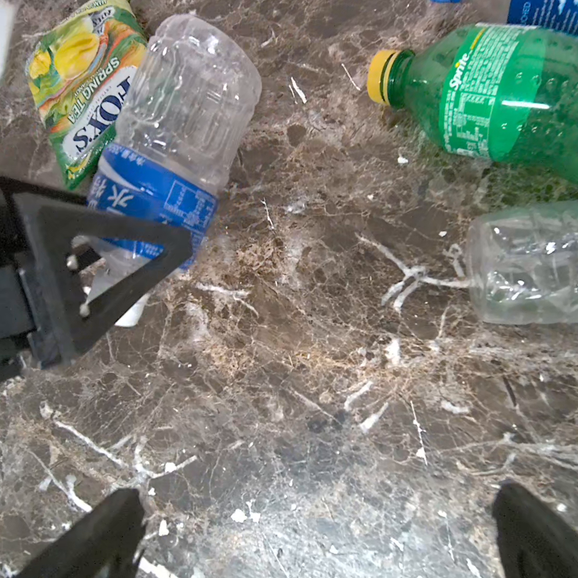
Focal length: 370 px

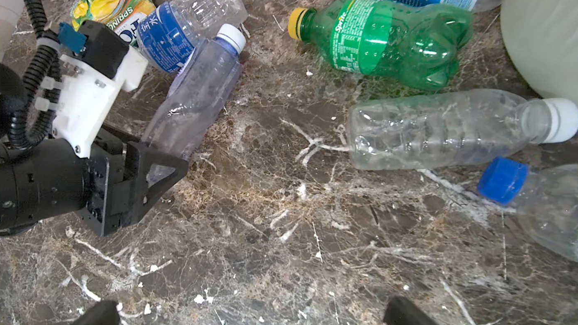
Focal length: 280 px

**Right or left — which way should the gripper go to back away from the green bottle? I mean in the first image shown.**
left

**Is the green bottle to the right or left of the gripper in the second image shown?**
right

